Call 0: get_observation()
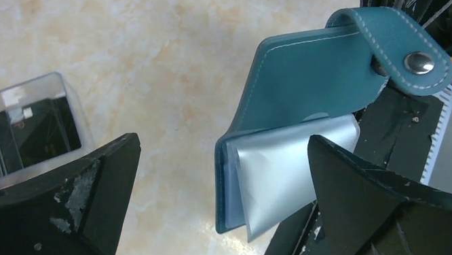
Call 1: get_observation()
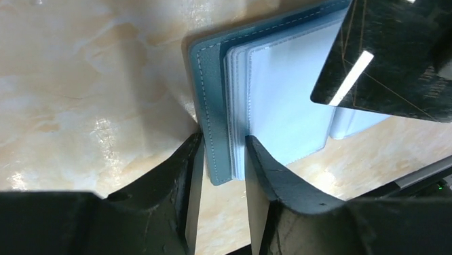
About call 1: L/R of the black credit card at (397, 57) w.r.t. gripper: Right
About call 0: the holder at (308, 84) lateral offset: Right 4 cm
